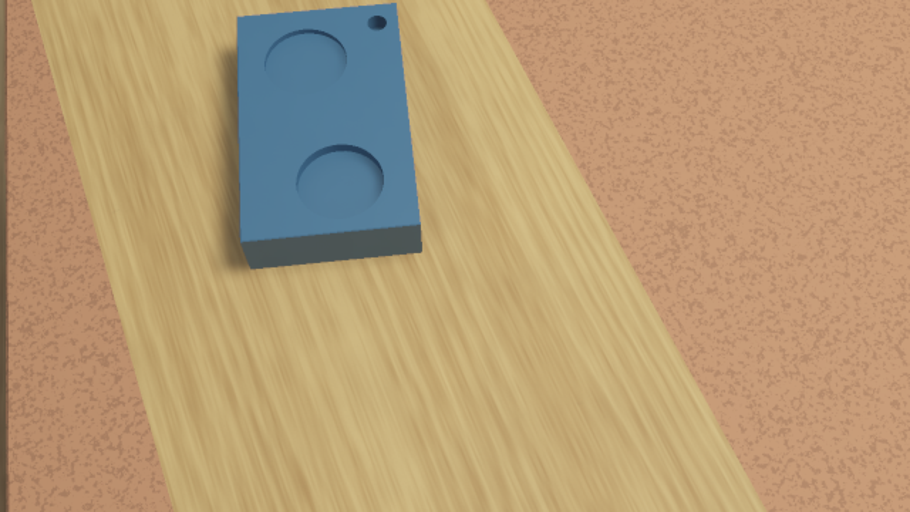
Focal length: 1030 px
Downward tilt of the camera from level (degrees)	62
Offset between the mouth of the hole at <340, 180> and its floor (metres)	0.006
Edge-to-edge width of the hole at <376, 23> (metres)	0.011
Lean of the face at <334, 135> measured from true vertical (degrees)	90
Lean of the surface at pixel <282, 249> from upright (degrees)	0
